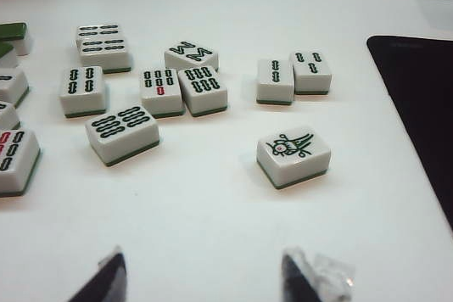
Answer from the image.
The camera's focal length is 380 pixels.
(1) A pointer held at the green-backed tile @ (11, 31) should indicate the mahjong tile @ (120, 135). Which way in the image does it aim horizontally, right or left? Format: JSON
Solution: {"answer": "right"}
(2) From the camera's view, which side of the green-backed tile @ (11, 31) faces away from the mahjong tile @ (120, 135), right or left, so a sideways reach there won't hit the mahjong tile @ (120, 135)? Format: JSON
Solution: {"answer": "left"}
(3) If the photo were read like a map with north at the top, which of the mahjong tile @ (120, 135) or the green-backed tile @ (11, 31) would be further south? Format: JSON
Solution: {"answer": "the mahjong tile"}
